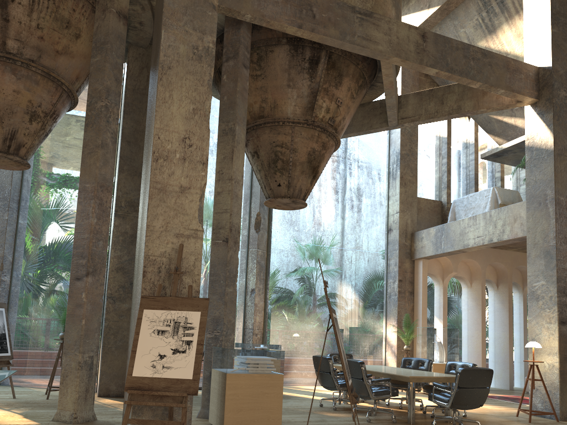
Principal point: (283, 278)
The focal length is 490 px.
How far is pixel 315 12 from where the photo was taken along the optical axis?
7296 mm

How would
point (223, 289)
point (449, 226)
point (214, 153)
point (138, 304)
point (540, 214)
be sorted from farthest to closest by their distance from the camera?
point (214, 153) → point (449, 226) → point (540, 214) → point (223, 289) → point (138, 304)

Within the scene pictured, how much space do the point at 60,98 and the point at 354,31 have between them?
4.66 m

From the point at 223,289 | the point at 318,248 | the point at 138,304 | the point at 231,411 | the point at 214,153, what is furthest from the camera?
the point at 318,248

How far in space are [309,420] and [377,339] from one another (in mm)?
44730

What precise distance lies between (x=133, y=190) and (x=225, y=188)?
92.5 inches

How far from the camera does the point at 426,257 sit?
40.4 feet

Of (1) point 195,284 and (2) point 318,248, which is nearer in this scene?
(1) point 195,284

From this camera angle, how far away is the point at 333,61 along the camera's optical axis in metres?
8.23

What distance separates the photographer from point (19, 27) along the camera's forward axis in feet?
22.0

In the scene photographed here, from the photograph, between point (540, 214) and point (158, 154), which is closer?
point (158, 154)

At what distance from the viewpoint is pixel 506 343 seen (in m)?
13.4

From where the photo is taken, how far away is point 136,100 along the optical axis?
8.82 metres

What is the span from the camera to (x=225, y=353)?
153ft

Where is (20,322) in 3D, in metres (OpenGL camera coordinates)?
(-18.84, -3.20, -34.89)

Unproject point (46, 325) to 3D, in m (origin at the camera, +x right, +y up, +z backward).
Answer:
(-16.99, -3.40, -34.84)

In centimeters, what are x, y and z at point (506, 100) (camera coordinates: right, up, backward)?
(421, 335, -917)

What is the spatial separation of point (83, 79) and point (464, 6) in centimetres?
917

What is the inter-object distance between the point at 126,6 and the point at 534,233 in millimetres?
7669

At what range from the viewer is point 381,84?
32.3 ft

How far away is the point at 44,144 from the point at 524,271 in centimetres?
4230

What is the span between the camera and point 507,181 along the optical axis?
33.7 meters

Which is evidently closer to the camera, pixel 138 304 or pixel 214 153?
pixel 138 304
